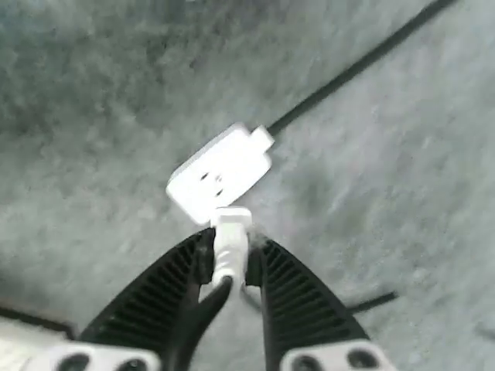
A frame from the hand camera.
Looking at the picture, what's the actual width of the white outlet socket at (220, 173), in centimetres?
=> approx. 3.5 cm
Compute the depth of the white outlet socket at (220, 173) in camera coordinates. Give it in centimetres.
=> approx. 19.3 cm
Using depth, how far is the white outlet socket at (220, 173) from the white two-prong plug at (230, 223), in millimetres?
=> approx. 66 mm
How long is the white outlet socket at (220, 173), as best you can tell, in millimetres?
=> approx. 67 mm
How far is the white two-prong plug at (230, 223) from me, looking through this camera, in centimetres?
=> approx. 13.1 cm
